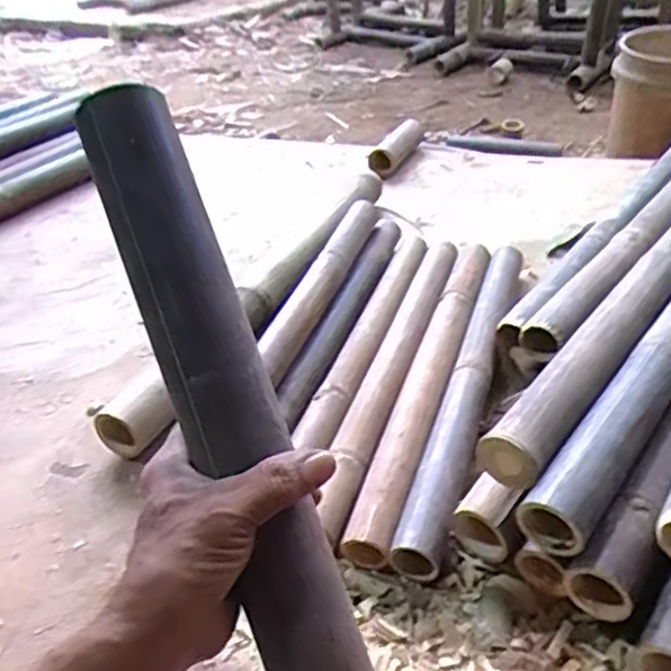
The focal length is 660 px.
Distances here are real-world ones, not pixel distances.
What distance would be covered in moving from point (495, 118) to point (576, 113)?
297 millimetres

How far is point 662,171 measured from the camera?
53.09 inches

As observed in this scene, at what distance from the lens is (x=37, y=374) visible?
1.047 meters

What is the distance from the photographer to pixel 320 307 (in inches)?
39.48

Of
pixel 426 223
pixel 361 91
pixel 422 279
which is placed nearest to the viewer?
pixel 422 279

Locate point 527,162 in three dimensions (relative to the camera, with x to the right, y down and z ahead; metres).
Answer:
(0.456, -0.411, 1.568)

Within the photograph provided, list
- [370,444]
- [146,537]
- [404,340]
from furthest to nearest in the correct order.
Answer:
[404,340] → [370,444] → [146,537]

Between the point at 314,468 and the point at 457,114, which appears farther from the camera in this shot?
the point at 457,114

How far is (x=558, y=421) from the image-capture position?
664 millimetres

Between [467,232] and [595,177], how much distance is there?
341 millimetres

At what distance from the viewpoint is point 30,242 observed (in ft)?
4.499

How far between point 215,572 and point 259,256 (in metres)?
1.030

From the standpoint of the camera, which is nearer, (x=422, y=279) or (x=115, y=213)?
(x=115, y=213)

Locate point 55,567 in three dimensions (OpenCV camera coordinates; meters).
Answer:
(-0.320, 0.266, 0.754)

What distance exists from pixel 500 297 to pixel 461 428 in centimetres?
29.3

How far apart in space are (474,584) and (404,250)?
2.112 feet

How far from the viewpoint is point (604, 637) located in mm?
621

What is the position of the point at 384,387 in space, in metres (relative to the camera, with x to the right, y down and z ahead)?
(0.066, 0.070, 0.888)

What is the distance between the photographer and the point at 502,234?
134.1 centimetres

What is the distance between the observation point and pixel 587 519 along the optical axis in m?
0.577

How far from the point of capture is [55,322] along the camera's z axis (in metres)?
1.146

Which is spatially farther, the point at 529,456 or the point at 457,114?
the point at 457,114

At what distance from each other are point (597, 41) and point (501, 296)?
1849mm
